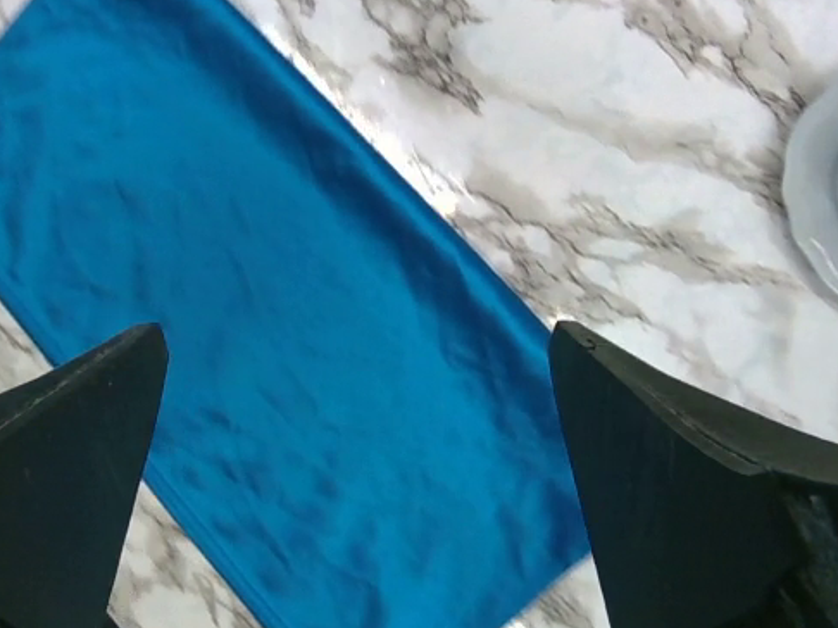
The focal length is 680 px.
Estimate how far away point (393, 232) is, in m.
0.402
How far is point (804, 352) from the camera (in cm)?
36.9
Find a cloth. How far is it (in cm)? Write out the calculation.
Location: (133, 164)
Edges: (8, 29), (520, 608)
Size in pixels = √((520 − 8)² + (608 − 29)²) = 773 px
True size ≈ 48.4 cm
Distance = focal length × true size ÷ size in pixels = 680 × 48.4 ÷ 773 = 42.6 cm
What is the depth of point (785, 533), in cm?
6.3
